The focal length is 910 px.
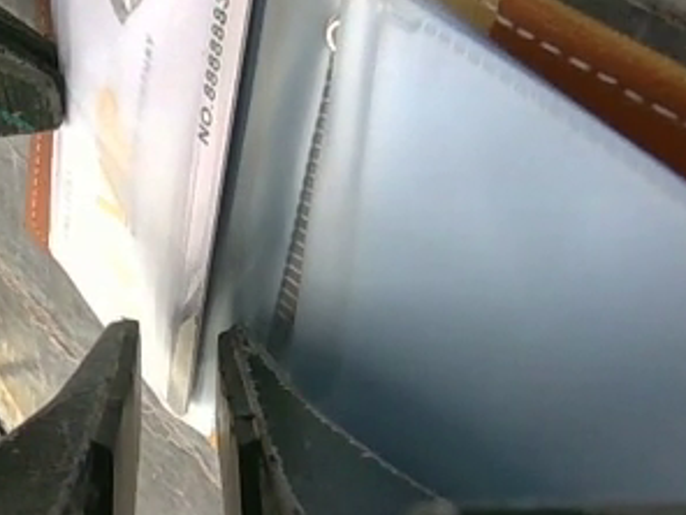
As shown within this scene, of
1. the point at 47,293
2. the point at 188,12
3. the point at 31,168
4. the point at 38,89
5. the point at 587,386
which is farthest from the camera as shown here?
the point at 47,293

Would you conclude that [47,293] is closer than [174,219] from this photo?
No

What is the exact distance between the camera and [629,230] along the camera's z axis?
0.297 feet

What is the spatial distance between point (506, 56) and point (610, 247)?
0.070 feet

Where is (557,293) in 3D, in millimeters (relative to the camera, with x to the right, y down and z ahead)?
(21, 4, 97)

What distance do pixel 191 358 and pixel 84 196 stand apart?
4.0 centimetres

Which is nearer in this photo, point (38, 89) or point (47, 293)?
point (38, 89)

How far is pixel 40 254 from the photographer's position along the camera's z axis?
0.21m

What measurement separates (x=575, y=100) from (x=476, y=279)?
22mm

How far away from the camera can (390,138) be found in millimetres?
107

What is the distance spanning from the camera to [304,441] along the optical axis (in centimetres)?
9.5

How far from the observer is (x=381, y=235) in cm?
11.3

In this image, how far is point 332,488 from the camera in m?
0.08

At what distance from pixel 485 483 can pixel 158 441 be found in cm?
9.9

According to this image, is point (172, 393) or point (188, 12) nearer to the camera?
point (188, 12)

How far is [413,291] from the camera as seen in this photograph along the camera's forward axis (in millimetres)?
111

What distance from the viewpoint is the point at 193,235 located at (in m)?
0.14

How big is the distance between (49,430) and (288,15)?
0.188 feet

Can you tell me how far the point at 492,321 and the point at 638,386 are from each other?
0.054 feet

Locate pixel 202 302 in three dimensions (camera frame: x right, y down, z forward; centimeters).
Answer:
(-2.2, 0.7, 14.0)

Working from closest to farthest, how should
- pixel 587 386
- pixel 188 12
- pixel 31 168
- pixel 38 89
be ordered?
pixel 587 386, pixel 188 12, pixel 38 89, pixel 31 168

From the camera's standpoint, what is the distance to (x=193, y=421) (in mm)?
160

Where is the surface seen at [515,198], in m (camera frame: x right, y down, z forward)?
(0.017, -0.006, 0.097)
